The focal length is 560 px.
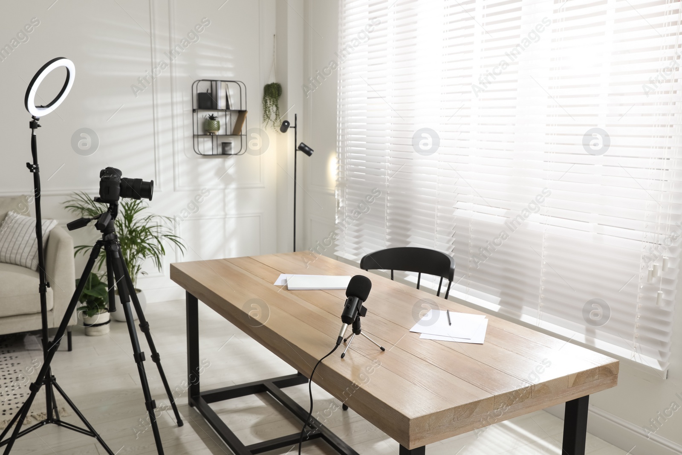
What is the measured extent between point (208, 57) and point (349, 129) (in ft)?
4.84

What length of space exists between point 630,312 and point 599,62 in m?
1.15

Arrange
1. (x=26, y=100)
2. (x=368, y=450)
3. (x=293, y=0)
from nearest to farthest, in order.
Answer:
(x=26, y=100)
(x=368, y=450)
(x=293, y=0)

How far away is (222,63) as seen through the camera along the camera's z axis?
499 centimetres

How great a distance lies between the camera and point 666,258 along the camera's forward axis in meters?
2.36

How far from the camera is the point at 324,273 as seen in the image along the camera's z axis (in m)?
2.63

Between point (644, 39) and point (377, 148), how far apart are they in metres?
2.14

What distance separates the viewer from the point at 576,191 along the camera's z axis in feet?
8.87

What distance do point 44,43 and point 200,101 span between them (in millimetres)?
1247

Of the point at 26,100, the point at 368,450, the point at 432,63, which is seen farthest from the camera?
the point at 432,63

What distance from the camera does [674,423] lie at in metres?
2.36

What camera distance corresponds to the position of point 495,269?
3.20 m

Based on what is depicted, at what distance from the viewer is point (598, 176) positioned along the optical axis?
2.60 meters

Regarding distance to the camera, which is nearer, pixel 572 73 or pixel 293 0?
pixel 572 73

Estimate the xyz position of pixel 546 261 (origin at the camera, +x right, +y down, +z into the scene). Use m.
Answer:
(1.06, 0.17, 2.87)

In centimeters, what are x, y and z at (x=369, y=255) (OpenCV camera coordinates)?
(15, 15, 292)

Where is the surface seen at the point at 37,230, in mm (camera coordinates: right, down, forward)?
(-1201, 12, 2203)

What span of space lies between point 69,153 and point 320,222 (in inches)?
84.2

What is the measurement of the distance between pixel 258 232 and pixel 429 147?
2.27 metres

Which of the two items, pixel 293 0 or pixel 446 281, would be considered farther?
pixel 293 0

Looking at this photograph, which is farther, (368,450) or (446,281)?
(446,281)

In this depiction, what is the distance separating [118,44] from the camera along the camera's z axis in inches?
178

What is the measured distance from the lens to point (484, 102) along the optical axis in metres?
3.20
